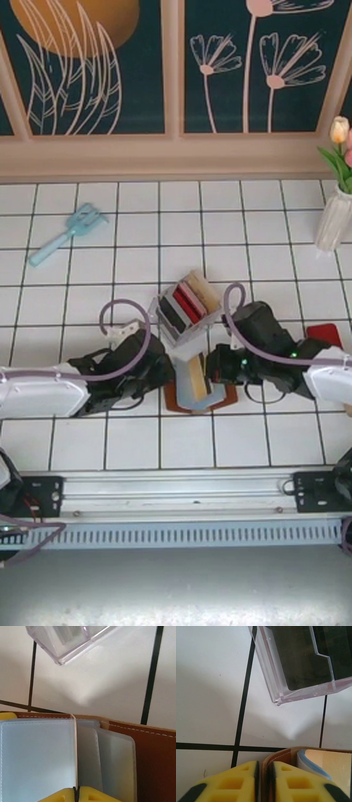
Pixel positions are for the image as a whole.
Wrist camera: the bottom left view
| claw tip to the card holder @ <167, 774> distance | 2in |
